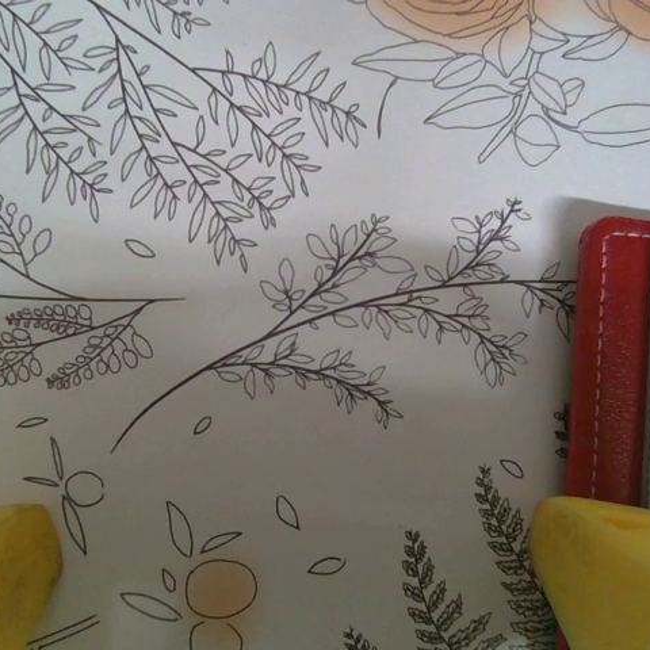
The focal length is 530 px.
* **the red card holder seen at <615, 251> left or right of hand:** Right.
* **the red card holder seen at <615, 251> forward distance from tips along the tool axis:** 0.8 inches.
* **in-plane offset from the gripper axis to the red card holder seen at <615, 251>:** Right by 2.1 inches, then up by 1.7 inches.
